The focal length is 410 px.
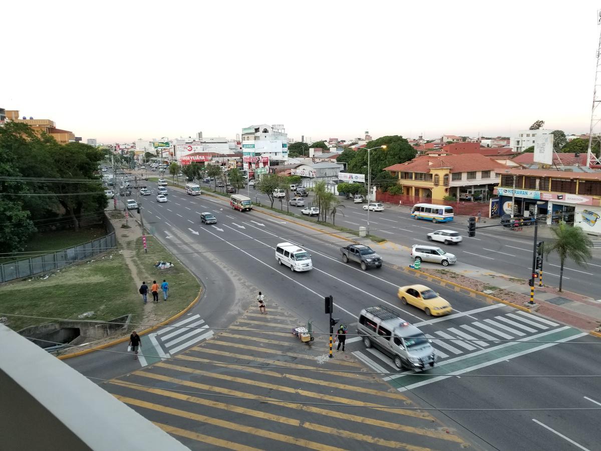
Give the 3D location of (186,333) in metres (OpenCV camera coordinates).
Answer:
(-5.40, 5.12, 19.61)

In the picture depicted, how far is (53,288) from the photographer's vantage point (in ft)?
87.2

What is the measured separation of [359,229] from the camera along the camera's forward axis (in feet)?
134

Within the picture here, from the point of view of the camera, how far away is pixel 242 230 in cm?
4516

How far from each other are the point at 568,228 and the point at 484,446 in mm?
17005

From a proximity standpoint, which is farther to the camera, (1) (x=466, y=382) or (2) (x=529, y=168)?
(2) (x=529, y=168)

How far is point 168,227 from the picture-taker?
1876 inches

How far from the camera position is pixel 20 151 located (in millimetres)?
41656

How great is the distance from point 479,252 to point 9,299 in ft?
110

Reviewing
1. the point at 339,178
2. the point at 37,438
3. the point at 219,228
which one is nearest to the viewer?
the point at 37,438

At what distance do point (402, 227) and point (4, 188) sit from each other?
3769 cm

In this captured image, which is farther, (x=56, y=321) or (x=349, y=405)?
(x=56, y=321)

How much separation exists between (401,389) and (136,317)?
1373 cm

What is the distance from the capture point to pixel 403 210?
58.8 m

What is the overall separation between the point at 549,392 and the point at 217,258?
81.8 ft

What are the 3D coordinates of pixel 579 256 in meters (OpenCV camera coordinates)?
(15.84, 1.78, 23.47)

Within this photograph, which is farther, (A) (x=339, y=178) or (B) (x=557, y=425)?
(A) (x=339, y=178)

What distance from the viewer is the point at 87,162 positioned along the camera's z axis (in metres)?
52.5

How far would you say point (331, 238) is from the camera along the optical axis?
40.7 m

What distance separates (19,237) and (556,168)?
182ft

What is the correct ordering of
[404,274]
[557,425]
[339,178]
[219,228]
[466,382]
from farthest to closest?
[339,178] > [219,228] > [404,274] > [466,382] > [557,425]

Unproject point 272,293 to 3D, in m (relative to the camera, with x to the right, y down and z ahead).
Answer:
(-1.71, 4.09, 24.95)

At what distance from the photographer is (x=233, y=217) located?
54156mm
